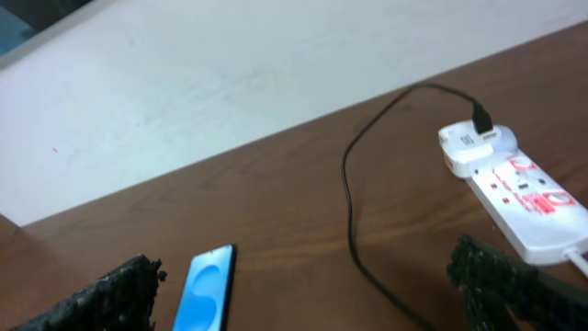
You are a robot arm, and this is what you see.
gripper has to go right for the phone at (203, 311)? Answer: no
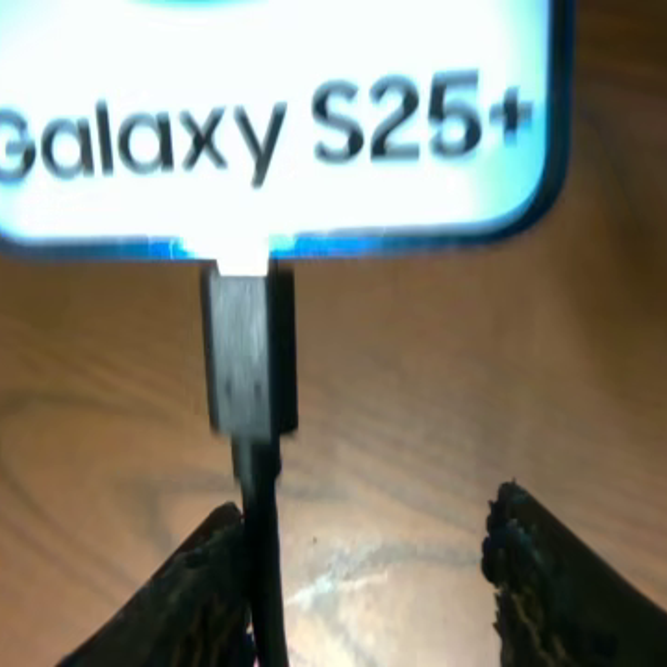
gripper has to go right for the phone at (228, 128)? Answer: no
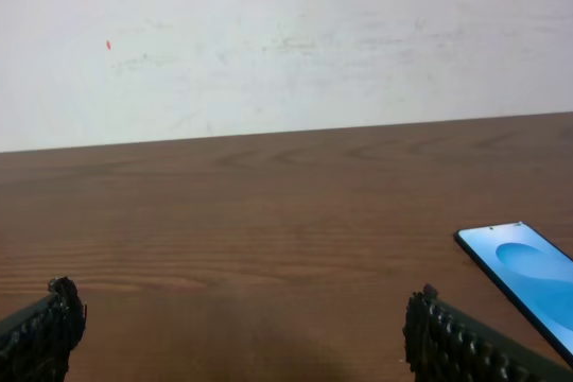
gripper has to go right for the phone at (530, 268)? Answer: yes
